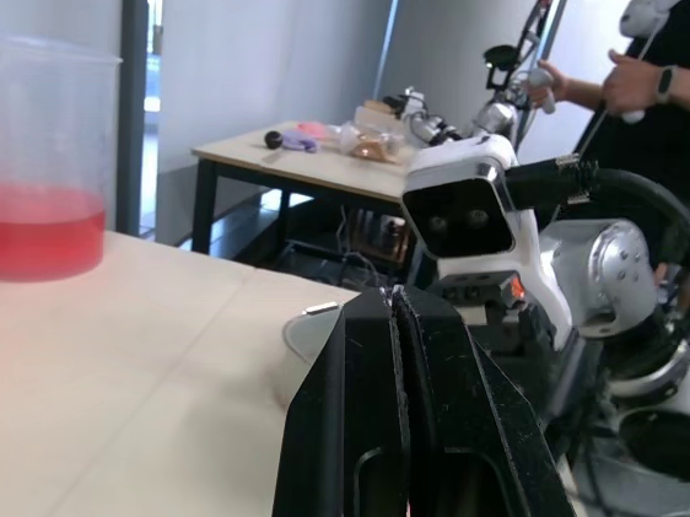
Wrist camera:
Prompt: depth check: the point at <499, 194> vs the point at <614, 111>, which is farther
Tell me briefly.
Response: I think the point at <614, 111>.

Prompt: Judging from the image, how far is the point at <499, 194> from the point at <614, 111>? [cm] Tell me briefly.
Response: Close to 86.9 cm.

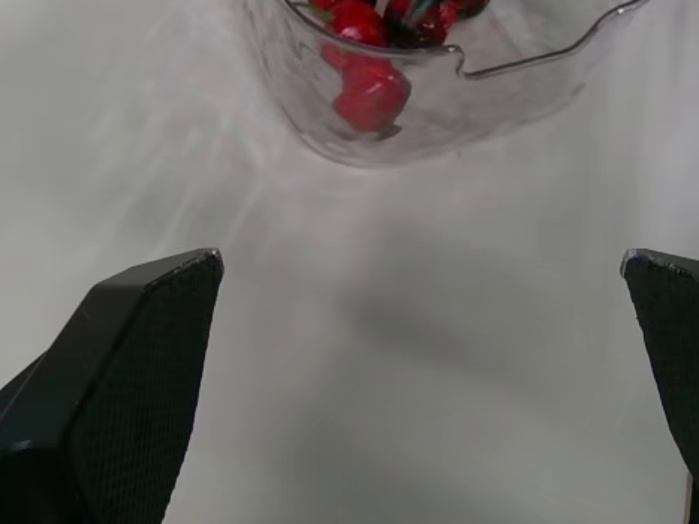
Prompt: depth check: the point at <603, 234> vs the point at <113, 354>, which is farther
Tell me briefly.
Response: I think the point at <603, 234>.

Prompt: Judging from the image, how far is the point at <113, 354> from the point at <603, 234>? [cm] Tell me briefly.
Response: Close to 22.3 cm.

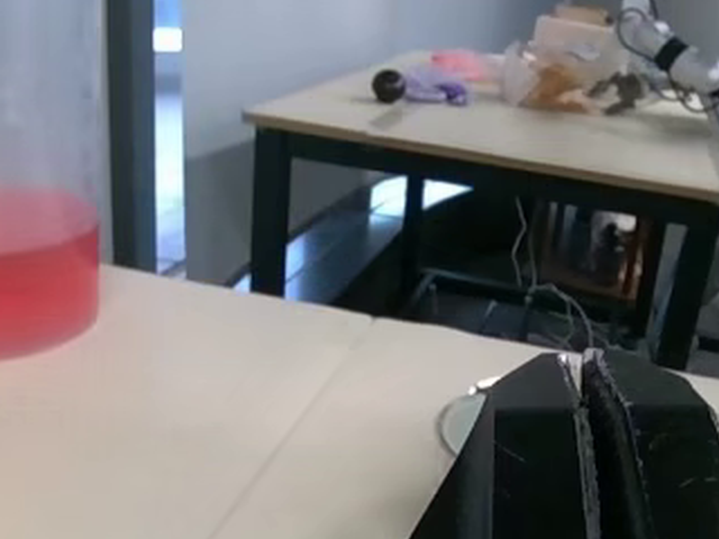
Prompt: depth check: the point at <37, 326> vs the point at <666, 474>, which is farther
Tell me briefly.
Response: I think the point at <37, 326>.

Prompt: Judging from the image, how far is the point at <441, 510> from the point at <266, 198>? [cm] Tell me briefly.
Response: Close to 137.6 cm.

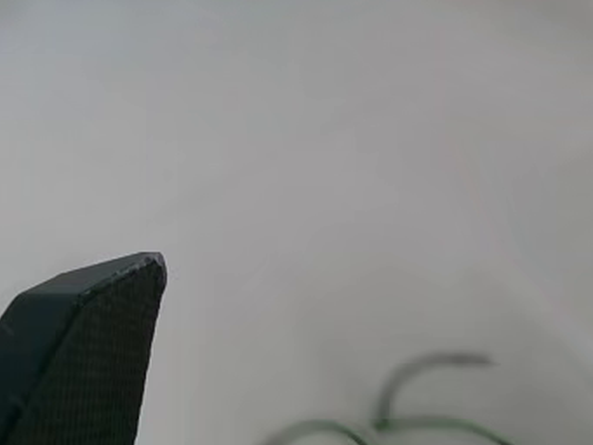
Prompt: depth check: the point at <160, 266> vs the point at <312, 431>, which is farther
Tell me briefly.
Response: I think the point at <312, 431>.

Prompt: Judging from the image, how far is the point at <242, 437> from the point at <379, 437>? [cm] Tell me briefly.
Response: Close to 4.3 cm.

